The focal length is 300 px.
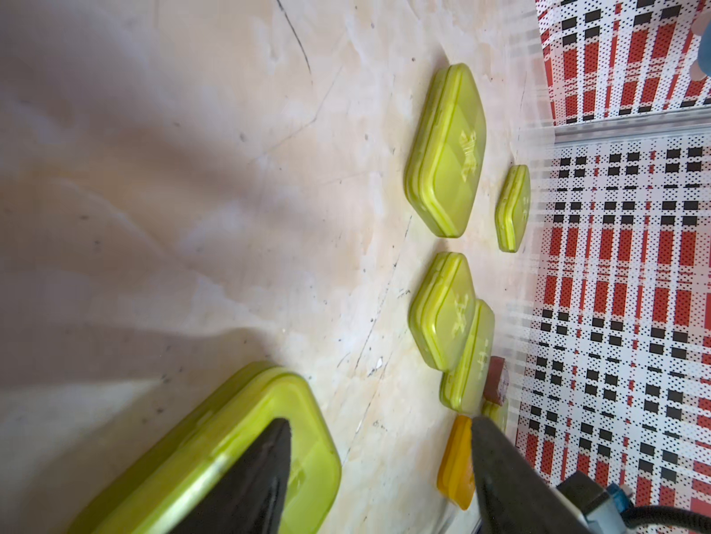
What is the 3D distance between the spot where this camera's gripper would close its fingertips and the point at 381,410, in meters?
0.103

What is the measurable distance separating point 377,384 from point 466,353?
11.2 cm

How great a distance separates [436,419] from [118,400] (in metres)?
0.244

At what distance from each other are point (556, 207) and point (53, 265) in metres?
0.889

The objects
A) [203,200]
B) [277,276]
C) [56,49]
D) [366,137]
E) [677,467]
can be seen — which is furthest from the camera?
[677,467]

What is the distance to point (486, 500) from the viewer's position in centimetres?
8.1

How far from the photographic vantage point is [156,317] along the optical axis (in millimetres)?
90

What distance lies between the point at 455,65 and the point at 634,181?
0.731 meters

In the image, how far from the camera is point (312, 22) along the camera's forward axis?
120 millimetres

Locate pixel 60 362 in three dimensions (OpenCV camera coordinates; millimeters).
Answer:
(-69, 21, 76)

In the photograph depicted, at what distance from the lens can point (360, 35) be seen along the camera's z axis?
0.465 feet

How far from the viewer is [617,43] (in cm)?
49.8

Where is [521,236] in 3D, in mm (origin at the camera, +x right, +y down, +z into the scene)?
(214, -37, 370)

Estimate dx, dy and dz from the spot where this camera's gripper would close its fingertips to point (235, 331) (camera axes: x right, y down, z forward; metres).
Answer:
(-0.049, -0.028, 0.014)

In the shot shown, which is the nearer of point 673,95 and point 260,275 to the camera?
point 260,275

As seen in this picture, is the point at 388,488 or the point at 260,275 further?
the point at 388,488

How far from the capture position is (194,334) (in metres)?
0.099

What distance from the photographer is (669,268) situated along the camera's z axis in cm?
58.3

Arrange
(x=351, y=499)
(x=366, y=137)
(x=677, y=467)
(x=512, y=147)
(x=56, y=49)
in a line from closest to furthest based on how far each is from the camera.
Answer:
(x=56, y=49), (x=366, y=137), (x=351, y=499), (x=512, y=147), (x=677, y=467)

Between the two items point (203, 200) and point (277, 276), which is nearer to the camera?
point (203, 200)

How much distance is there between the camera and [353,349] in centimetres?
16.2

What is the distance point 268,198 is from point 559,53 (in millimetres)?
702

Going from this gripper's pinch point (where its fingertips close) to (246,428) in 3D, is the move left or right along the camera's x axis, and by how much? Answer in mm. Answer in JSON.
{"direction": "left", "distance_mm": 41}

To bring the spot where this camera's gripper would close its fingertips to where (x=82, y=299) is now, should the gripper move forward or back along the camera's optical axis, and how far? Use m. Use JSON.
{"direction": "back", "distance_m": 0.018}

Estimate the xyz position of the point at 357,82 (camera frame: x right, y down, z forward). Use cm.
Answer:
(0.2, -8.3, 14.4)

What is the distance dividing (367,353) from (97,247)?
0.128 m

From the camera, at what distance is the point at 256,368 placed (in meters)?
0.112
